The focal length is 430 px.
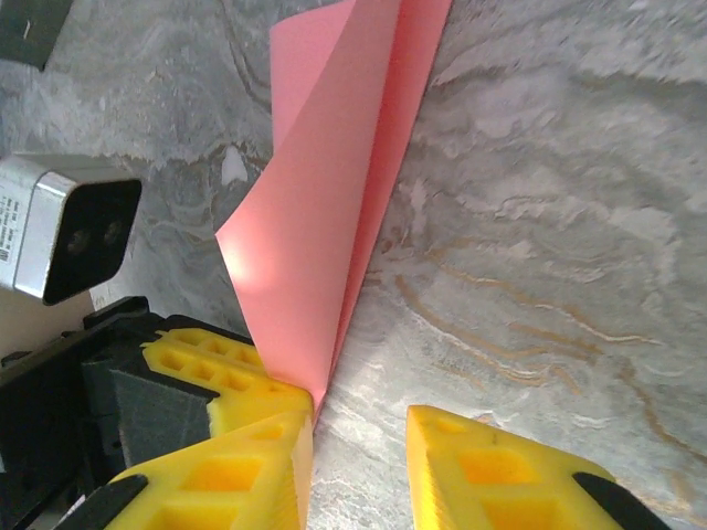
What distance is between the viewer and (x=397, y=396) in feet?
0.475

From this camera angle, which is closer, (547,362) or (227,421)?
(547,362)

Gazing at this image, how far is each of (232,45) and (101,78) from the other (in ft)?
0.570

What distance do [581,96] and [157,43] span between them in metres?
0.237

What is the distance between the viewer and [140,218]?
0.277 metres

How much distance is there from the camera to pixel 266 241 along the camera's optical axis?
0.128m

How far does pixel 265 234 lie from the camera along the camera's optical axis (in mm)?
128

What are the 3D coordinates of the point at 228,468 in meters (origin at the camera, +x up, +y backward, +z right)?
(-0.034, -0.072, -0.021)

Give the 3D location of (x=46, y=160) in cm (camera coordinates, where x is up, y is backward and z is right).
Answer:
(3.2, -13.0, -9.4)

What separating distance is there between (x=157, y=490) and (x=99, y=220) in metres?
0.109

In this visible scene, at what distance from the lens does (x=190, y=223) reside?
232 mm

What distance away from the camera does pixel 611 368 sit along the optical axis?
3.97 inches

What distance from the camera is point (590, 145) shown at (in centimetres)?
10.1

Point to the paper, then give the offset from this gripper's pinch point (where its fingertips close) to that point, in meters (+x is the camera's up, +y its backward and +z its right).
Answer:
[320,243], offset (0.042, -0.038, -0.011)

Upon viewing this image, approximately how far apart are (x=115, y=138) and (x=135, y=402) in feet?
0.743

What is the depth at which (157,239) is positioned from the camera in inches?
10.32

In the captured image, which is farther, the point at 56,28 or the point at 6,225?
the point at 56,28

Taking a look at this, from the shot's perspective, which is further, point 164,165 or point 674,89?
point 164,165
